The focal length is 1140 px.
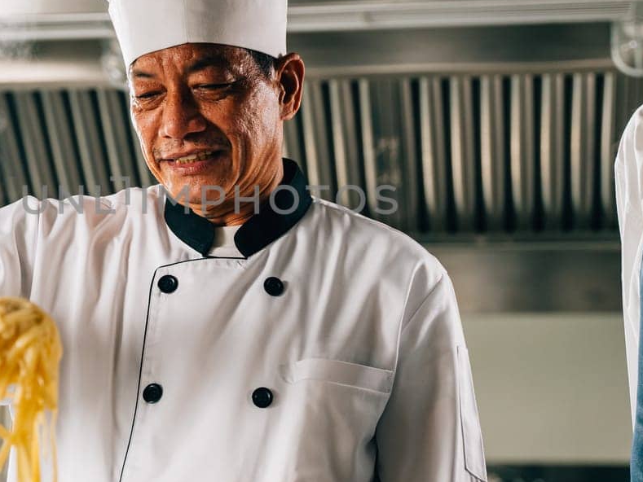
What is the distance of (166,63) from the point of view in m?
1.98

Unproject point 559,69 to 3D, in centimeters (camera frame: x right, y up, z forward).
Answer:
(64, 47, 317)

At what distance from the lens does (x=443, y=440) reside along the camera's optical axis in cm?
196

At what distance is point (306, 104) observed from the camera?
3.43 metres

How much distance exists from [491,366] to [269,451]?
271cm

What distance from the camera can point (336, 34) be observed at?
3012mm

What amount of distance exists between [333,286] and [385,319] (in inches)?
4.3

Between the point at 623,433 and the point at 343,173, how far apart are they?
165cm

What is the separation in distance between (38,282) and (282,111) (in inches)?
21.5

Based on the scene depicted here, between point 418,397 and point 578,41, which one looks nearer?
point 418,397

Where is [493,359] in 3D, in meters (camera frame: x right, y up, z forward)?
(0.66, -0.46, 4.54)

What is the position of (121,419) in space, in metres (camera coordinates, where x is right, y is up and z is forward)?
(-0.35, -0.31, 1.96)

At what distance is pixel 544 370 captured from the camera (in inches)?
178

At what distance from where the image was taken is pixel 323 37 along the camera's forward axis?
301 centimetres

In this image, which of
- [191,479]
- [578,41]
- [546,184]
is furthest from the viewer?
[546,184]

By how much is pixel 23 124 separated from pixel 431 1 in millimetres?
1355

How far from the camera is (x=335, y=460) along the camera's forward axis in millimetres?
1936

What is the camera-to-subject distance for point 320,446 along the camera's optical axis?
1.92 metres

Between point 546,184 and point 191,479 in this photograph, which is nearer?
point 191,479

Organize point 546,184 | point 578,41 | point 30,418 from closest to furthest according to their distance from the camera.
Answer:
point 30,418
point 578,41
point 546,184

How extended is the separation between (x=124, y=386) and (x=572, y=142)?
2128 millimetres

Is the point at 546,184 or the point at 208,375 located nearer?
the point at 208,375

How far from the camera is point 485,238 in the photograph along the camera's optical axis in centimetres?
378
